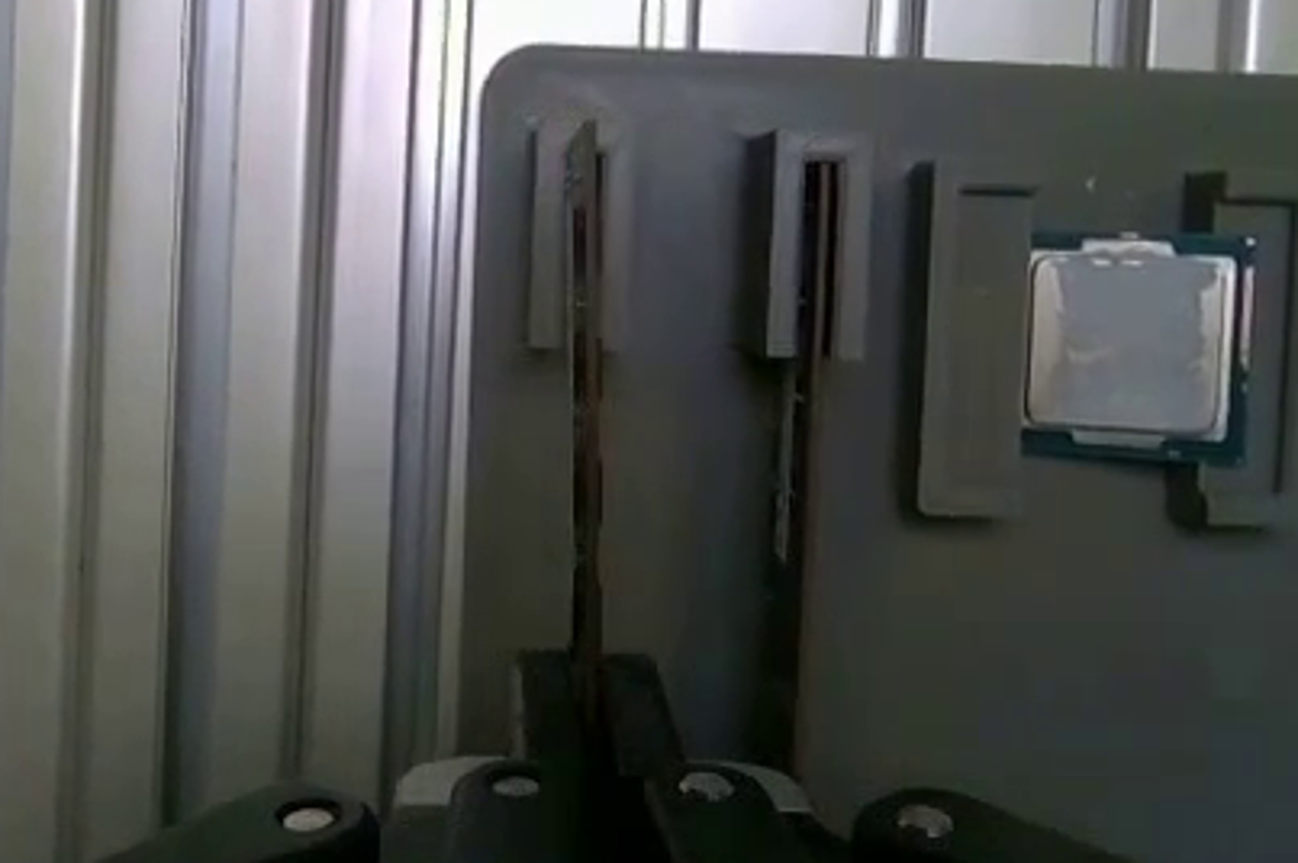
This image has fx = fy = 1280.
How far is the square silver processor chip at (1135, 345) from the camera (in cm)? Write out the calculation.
Actual span ≈ 3.5 cm
Edges: (1133, 454), (1138, 239)
Span in the image = √((1138 - 1133)² + (454 - 239)²) = 215 px
Depth = focal length · actual span / span in the image = 1280 · 3.5 / 215 = 20.8 cm
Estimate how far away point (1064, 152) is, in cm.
21.1
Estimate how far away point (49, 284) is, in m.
0.220
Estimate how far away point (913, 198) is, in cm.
20.9
